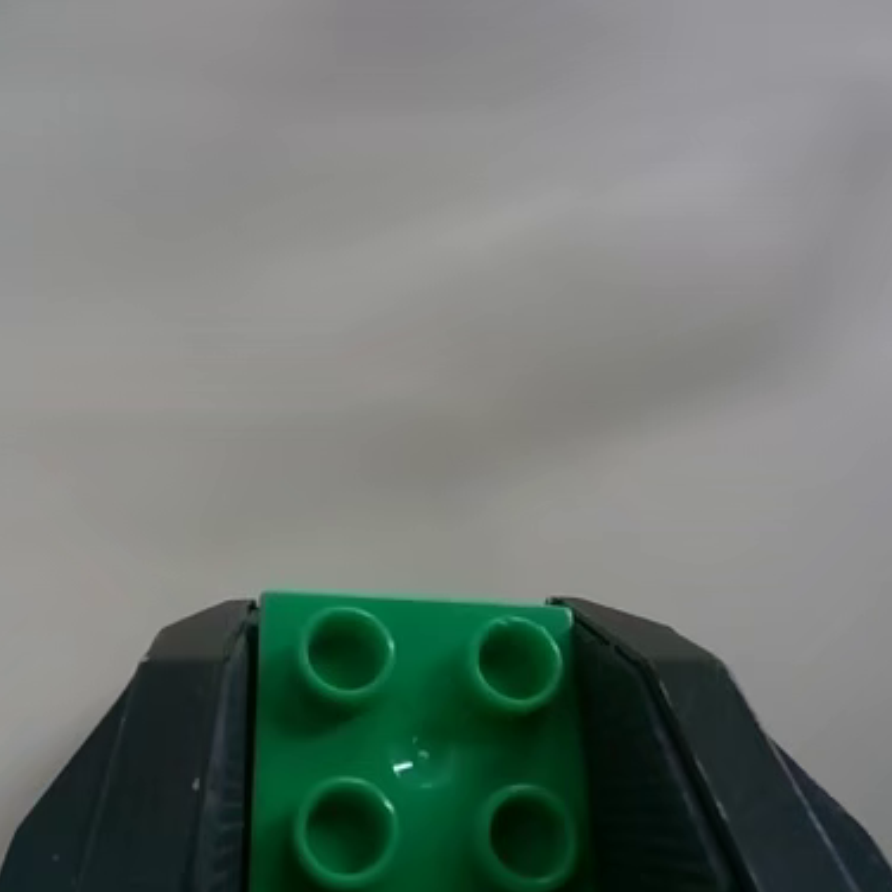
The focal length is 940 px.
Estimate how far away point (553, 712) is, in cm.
9.0
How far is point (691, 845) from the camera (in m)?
0.065
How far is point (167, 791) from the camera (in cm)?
6.7
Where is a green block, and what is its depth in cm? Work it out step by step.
Location: (418, 760)
Edge pixels: (256, 762), (583, 776)
Apparent span = sqrt((583 - 256)^2 + (776 - 762)^2) = 327 px
Physical span ≈ 3.0 cm
Depth = focal length * physical span / apparent span = 940 * 3.0 / 327 = 8.6 cm
